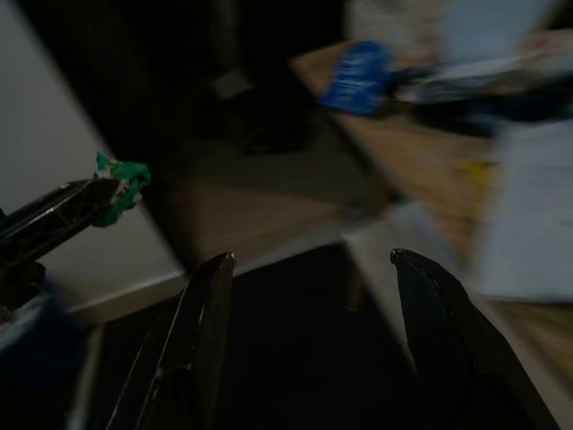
Input: I need the actual distance from point column 32, row 208 to point column 81, row 373, not the on-screen one. [inches]
Output: 43.6 inches
Input: For this photo, is point column 466, row 211 or point column 518, row 275 closer to the camera?
Output: Point column 518, row 275
Input: Can you tell me which is farther away, point column 435, row 302 or point column 68, row 408?
Output: Point column 68, row 408
Input: From the camera, how far is point column 32, row 208, in inches?
Output: 6.7 inches
Input: point column 81, row 373 further than 100 inches from cam
Output: No
